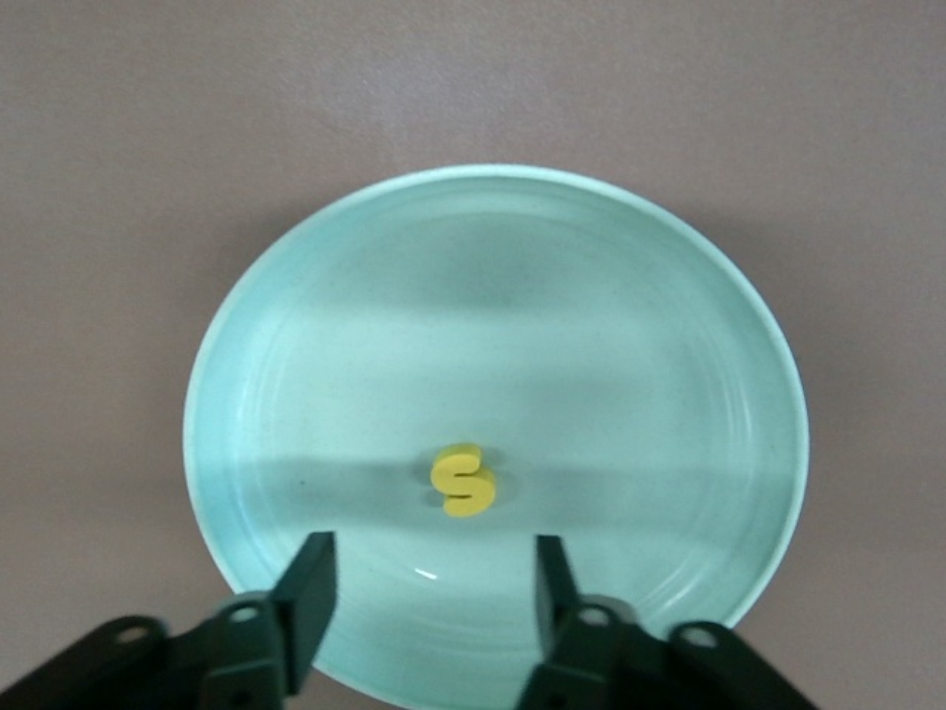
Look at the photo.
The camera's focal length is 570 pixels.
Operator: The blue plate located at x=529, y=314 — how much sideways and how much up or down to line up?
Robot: right: 2.8 cm / up: 7.1 cm
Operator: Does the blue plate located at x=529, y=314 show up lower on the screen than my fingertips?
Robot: no
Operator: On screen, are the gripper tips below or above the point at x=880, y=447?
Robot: below
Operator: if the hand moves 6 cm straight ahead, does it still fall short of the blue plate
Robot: no
